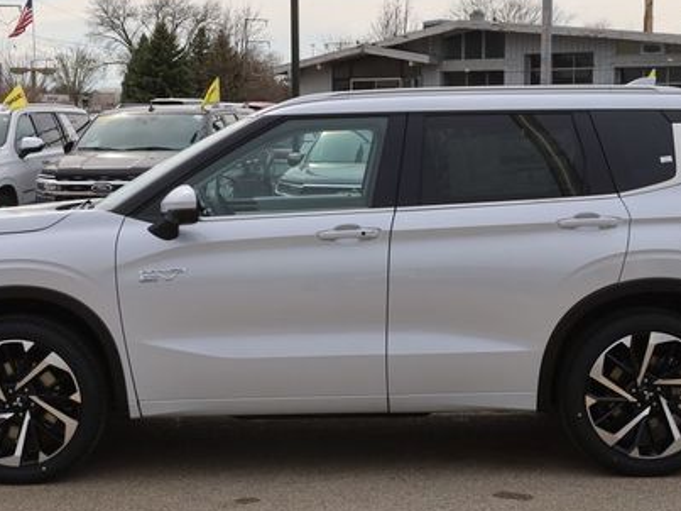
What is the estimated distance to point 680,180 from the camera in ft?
18.0

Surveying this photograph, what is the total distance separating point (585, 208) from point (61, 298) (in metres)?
2.46

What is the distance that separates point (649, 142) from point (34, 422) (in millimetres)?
3200

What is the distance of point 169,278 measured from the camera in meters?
5.28

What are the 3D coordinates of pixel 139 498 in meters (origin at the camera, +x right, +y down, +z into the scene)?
(-0.92, 1.11, 5.23)

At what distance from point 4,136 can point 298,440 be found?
37.2ft

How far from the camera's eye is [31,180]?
53.0ft

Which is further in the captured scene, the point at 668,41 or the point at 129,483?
the point at 668,41

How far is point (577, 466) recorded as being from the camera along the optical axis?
5.69 m

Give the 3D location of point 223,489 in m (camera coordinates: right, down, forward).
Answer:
(-0.55, 1.09, 5.35)

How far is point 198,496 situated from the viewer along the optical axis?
526 centimetres

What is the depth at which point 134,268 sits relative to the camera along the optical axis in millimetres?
5296

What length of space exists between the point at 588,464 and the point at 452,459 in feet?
2.24

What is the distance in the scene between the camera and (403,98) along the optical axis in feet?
18.5

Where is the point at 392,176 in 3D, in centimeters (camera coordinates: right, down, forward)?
(25, -37, 545)

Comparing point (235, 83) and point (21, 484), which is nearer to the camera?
point (21, 484)

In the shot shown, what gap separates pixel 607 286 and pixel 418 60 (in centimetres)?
3462

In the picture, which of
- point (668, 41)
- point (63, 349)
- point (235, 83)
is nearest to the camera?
point (63, 349)

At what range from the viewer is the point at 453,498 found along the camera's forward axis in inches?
205

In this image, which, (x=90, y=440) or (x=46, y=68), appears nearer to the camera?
(x=90, y=440)

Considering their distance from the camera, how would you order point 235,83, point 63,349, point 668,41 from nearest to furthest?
1. point 63,349
2. point 668,41
3. point 235,83

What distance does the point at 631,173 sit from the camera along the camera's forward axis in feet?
18.0

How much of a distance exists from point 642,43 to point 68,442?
1391 inches
